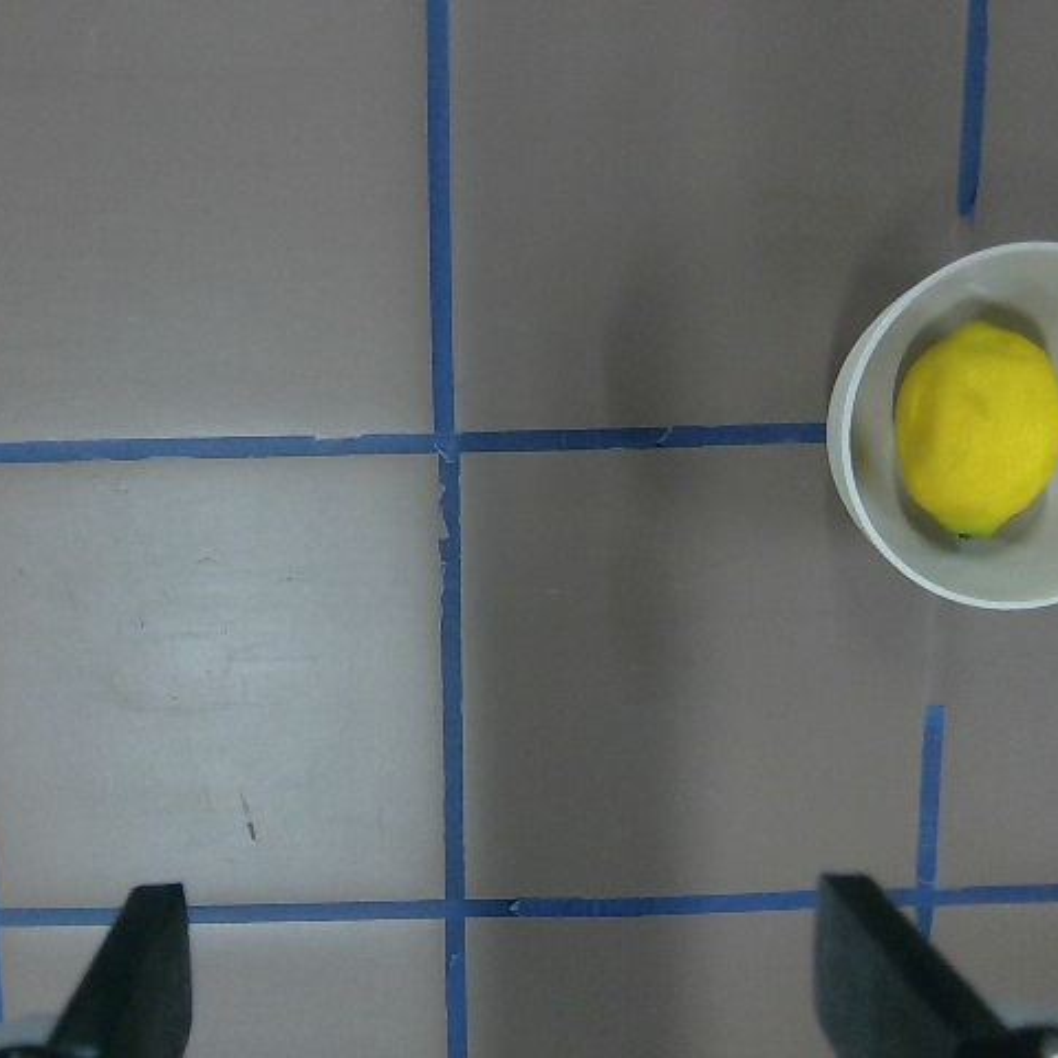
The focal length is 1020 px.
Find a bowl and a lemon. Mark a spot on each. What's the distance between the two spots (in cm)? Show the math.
Bowl: pixel (1028, 578), depth ≈ 44.9 cm
Lemon: pixel (977, 430), depth ≈ 43.2 cm
Offset in the image plane ≈ 7.1 cm
Depth offset = 44.9 - 43.2 = 1.7 cm
Distance = sqrt(offset in the image plane^2 + depth offset^2) = sqrt(7.1^2 + 1.7^2) = 7.3 cm
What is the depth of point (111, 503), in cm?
49.6
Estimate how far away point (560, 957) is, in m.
0.530
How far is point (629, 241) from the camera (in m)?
0.476
